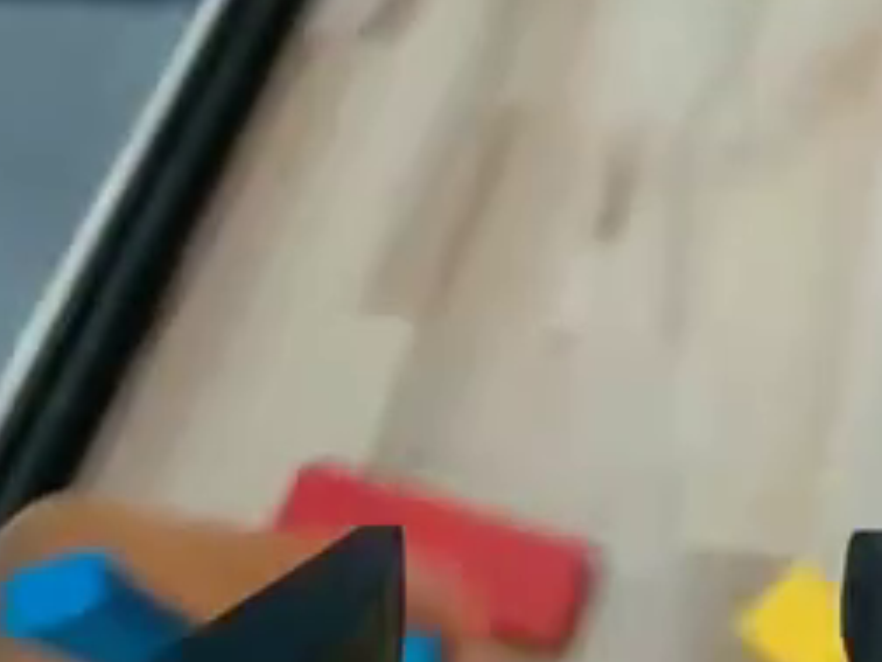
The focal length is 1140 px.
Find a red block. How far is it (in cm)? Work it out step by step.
Position in the image: (523, 565)
Edges: (284, 508), (581, 603)
Size in pixels = sqrt((581 - 284)^2 + (603 - 508)^2) = 312 px
Physical size ≈ 9.0 cm
Depth = focal length * physical size / size in pixels = 1140 * 9.0 / 312 = 32.9 cm
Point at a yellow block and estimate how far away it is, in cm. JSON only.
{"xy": [785, 628], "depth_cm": 28.5}
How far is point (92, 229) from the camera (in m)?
0.393
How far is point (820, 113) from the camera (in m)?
0.376
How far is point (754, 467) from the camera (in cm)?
32.2
